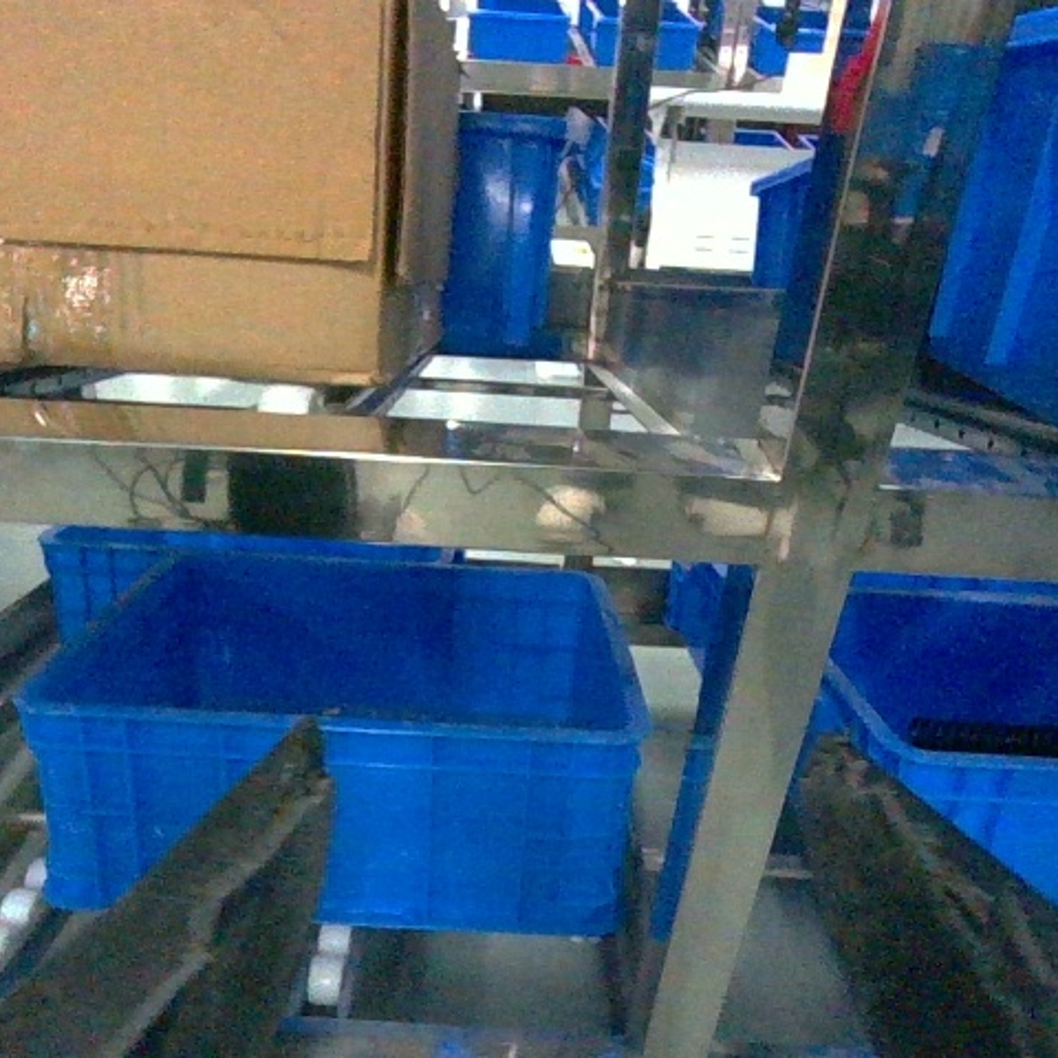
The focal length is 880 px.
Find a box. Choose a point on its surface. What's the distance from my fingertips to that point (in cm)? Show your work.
Where the fingertips would meet: at (559, 747), depth ≈ 10.1 cm
Box: at (474, 699), depth ≈ 88.6 cm
Forward = object depth - fingertip depth = 88.6 - 10.1 = 78.5 cm
Right of the fingertips ≈ -1.6 cm
Down from the fingertips ≈ 13.0 cm
Total distance = sqrt(forward^2 + right^2 + down^2) = sqrt(78.5^2 + (-1.6)^2 + 13.0^2) = 79.6 cm
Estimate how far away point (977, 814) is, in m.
0.57
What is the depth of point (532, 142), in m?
0.67
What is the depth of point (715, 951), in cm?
42.3
